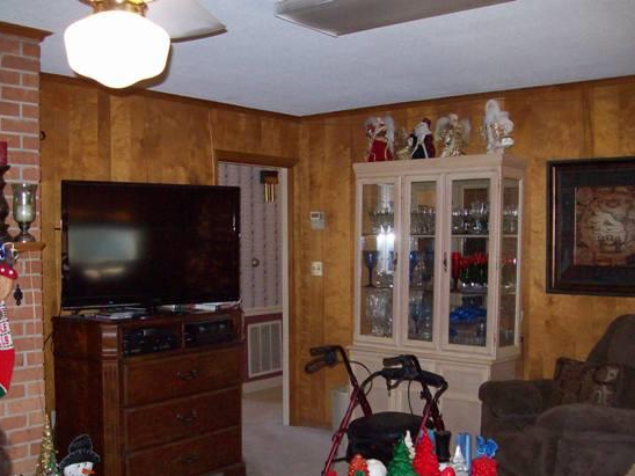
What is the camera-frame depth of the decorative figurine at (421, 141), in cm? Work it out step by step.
Edges: (424, 118), (424, 159)
True size across the line of sight ≈ 26.7 cm
Apparent size = 159 − 118 = 41 px
Focal length ≈ 770 px
Distance = focal length × true size ÷ apparent size = 770 × 26.7 ÷ 41 = 501.4 cm
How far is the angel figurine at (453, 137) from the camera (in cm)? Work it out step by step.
Edges: (453, 113), (453, 156)
True size across the line of sight ≈ 27.8 cm
Apparent size = 156 − 113 = 43 px
Distance = focal length × true size ÷ apparent size = 770 × 27.8 ÷ 43 = 497.8 cm
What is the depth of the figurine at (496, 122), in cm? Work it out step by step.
Edges: (495, 99), (498, 153)
True size across the line of sight ≈ 33.1 cm
Apparent size = √((498 − 495)² + (153 − 99)²) = 54 px
Distance = focal length × true size ÷ apparent size = 770 × 33.1 ÷ 54 = 472.0 cm
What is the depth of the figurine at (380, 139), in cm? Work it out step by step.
Edges: (380, 116), (380, 161)
True size across the line of sight ≈ 31.9 cm
Apparent size = 161 − 116 = 45 px
Distance = focal length × true size ÷ apparent size = 770 × 31.9 ÷ 45 = 545.8 cm
